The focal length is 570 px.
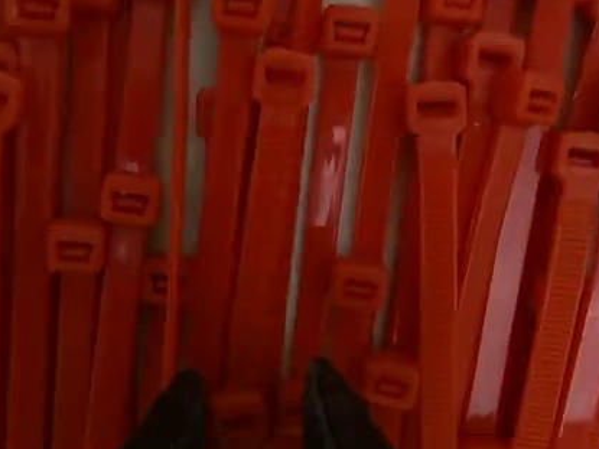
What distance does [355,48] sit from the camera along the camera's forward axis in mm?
92

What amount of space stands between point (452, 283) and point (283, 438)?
39 mm

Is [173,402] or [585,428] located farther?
[585,428]

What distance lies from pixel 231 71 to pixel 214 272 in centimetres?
3.4

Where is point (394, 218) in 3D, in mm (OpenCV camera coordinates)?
(16, -1, 100)

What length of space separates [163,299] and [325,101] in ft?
0.141

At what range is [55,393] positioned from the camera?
0.311 feet

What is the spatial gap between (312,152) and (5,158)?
1.95 inches

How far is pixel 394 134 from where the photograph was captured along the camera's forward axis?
0.316 feet

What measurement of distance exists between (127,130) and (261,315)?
0.125 feet

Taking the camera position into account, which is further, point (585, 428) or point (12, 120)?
point (585, 428)

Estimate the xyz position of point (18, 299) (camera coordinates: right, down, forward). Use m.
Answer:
(-0.047, 0.013, 0.091)

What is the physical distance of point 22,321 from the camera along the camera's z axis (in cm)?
9.1

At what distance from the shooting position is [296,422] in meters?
0.100

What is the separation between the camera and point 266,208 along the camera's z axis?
0.094 m

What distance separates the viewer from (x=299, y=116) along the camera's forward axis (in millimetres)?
92

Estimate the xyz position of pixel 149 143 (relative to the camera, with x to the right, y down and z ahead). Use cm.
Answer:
(-2.5, -1.3, 9.1)

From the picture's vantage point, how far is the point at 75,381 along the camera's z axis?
0.095 meters

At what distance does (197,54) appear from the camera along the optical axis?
0.303 ft
